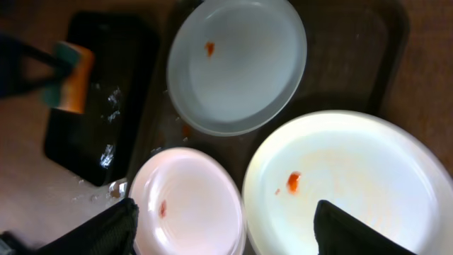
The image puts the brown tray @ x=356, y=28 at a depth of 253 millimetres.
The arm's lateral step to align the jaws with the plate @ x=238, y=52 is 17 millimetres right.
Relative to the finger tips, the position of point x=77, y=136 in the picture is higher.
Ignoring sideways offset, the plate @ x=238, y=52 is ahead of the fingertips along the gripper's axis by 253 millimetres.
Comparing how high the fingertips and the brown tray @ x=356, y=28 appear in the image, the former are lower.
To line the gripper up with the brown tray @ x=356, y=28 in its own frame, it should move 145 millimetres right and 65 millimetres up.
